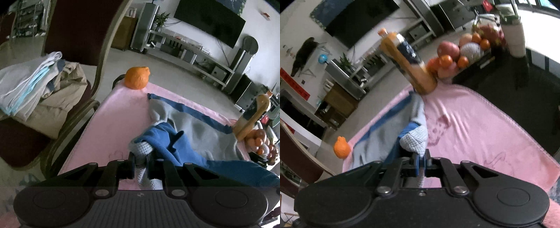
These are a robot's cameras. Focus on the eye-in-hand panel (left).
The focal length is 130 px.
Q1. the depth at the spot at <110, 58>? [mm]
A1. ~1671 millimetres.

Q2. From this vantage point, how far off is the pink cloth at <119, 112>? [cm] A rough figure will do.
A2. ~42 centimetres.

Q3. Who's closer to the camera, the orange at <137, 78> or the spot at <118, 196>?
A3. The spot at <118, 196>.

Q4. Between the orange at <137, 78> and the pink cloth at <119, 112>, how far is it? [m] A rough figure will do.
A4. ~0.16 metres.

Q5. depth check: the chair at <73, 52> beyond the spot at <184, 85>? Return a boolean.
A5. False

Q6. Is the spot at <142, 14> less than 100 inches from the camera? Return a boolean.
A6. True

